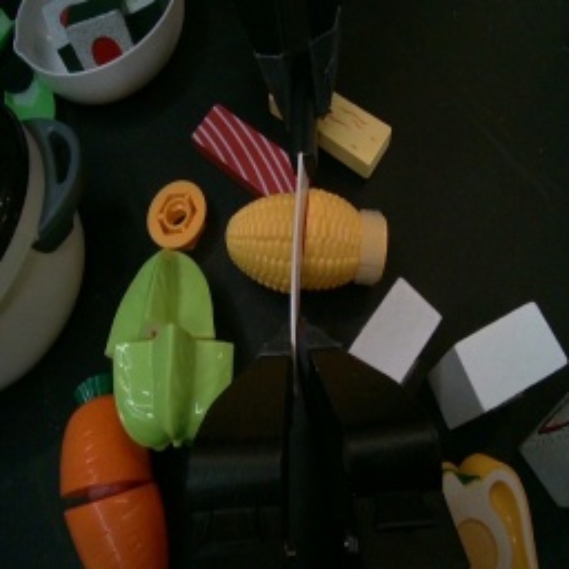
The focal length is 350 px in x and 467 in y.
1. How far away does the green husk located at (156, 367) sit from the point where this was shot?
~134 mm
2. How far away does the yellow corn located at (336, 241) sit from the point where this was shot?
~158 mm
3. How far away does the spot at (452, 43) sit from the point where this was shot?
~233 mm
4. How far away does the carrot located at (98, 478) sit from the point where this was shot?
~134 mm
5. How far away does the orange slice located at (183, 216) sit from the point where this was shot?
~203 mm
6. How far away does the spot at (405, 174) sit from the point where this was shot?
~204 mm
7. What is the range offset of the spot at (27, 67) behind the spot at (250, 312)?
~76 mm
